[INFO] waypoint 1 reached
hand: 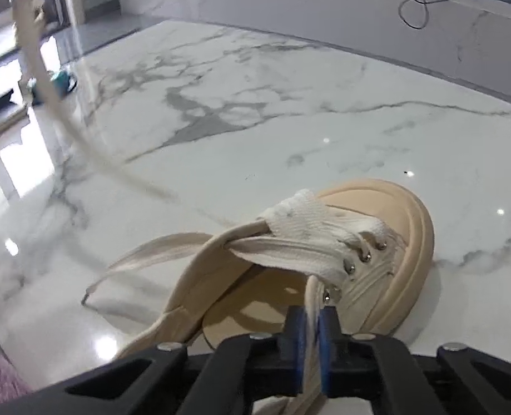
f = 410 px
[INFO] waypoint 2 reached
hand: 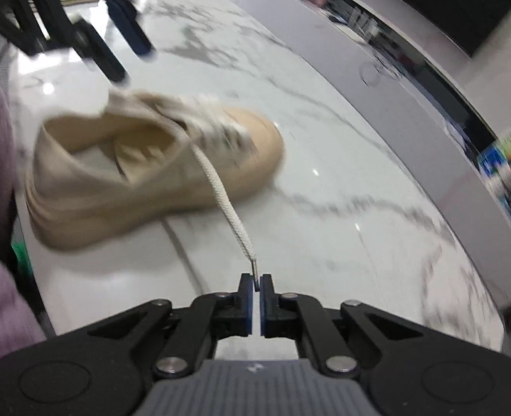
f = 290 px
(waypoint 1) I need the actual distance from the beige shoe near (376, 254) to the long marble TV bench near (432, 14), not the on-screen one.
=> Roughly 57.0 inches in a straight line.
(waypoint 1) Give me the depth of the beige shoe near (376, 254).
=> Around 8.3 inches.
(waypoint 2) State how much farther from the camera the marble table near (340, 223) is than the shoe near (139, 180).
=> The marble table near (340, 223) is farther by 6.5 inches.
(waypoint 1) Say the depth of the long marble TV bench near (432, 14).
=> The long marble TV bench near (432, 14) sits about 51.8 inches away.
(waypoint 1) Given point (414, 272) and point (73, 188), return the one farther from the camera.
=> The farther one is point (73, 188).
